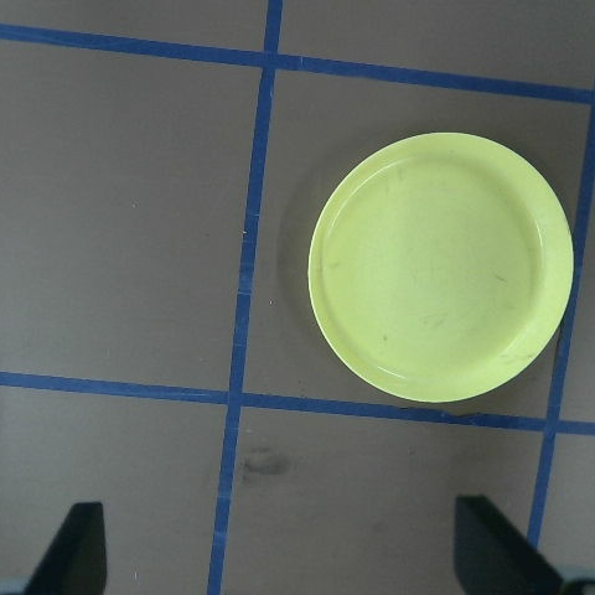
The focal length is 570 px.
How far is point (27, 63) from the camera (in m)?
0.384
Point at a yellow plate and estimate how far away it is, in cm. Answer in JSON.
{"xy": [443, 267], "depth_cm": 40.4}
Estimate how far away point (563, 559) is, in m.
0.435
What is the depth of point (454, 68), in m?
0.394
